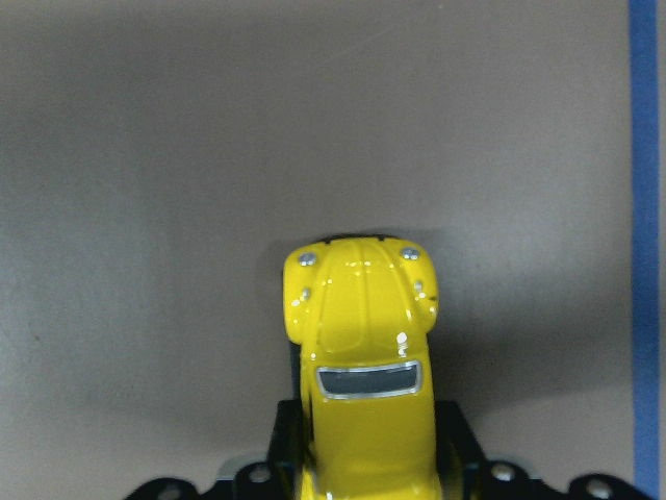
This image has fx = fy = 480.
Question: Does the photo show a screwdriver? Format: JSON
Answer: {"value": false}

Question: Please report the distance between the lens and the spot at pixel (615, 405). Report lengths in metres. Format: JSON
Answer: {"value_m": 0.180}

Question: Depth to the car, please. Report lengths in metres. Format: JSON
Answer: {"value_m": 0.136}

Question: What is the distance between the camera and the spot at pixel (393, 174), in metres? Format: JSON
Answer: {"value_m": 0.166}

